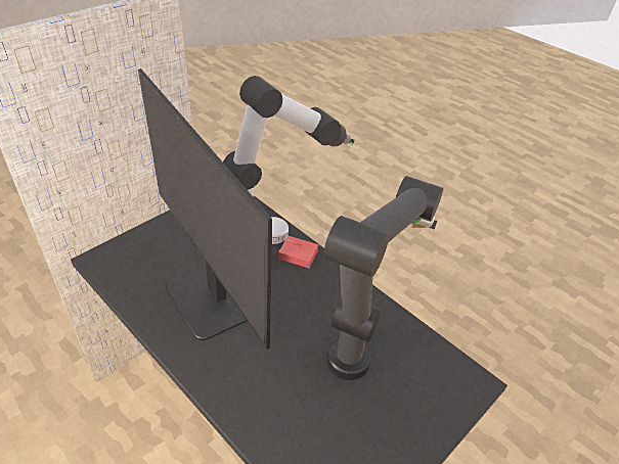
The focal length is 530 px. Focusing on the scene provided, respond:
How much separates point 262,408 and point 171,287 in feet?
1.340

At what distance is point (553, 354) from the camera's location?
2.367m

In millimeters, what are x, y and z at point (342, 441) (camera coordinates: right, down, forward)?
(68, 434, 1096)

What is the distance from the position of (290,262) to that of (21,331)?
148.6 cm

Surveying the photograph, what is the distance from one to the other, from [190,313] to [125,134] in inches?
25.00

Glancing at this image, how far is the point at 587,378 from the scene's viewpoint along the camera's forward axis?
2285 mm

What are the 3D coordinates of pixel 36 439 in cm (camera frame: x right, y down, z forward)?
(-100.7, 76.8, 193.8)

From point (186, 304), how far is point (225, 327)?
0.124 meters

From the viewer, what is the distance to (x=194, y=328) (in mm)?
1266

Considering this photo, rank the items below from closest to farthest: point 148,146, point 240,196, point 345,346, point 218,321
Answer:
point 240,196 → point 345,346 → point 218,321 → point 148,146

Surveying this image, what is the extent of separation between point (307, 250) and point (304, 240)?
4.1 centimetres

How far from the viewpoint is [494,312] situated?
2.523 metres

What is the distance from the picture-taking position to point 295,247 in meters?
1.463

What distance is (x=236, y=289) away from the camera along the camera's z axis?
111.2 centimetres

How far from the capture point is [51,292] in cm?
244.1

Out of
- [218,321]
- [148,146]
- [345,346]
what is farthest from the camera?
[148,146]

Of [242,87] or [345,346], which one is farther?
[242,87]

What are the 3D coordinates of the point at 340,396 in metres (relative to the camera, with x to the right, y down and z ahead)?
(0.068, 0.364, 1.171)

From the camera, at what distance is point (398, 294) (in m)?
2.565

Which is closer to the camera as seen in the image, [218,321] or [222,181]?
[222,181]

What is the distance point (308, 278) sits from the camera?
142.0cm

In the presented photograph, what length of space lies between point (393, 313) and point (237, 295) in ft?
1.437

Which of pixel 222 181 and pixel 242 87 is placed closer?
pixel 222 181
